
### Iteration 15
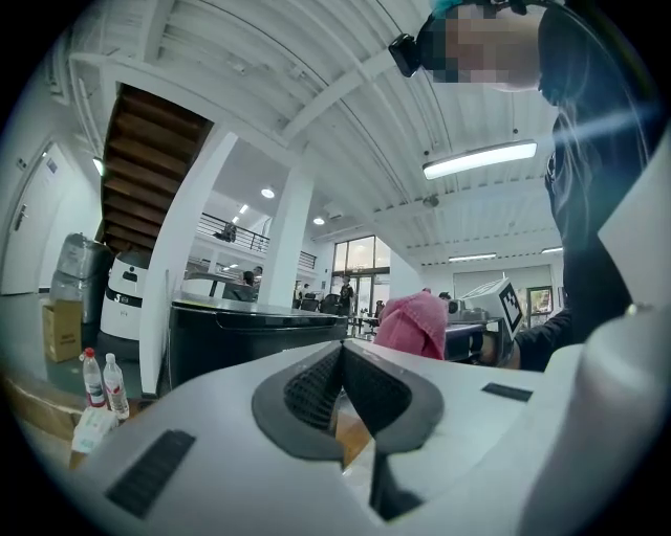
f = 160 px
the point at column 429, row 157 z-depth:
1.49 meters.
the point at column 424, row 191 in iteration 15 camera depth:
2.05 meters.

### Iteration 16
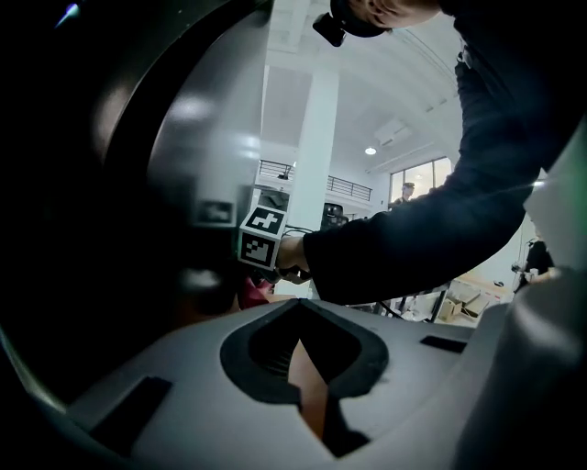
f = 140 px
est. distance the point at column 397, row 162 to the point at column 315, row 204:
6.54 meters.

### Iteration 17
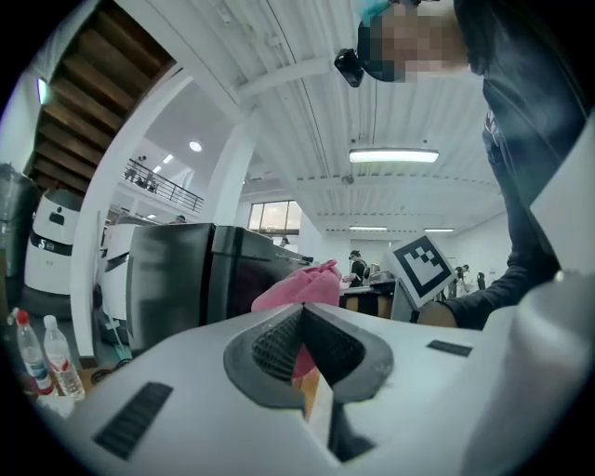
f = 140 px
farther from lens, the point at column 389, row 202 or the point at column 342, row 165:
The point at column 389, row 202.
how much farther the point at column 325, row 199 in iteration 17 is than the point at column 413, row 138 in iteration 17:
2.14 meters.
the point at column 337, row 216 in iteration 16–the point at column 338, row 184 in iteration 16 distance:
5.45 meters.
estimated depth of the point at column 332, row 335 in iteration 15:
0.41 meters.
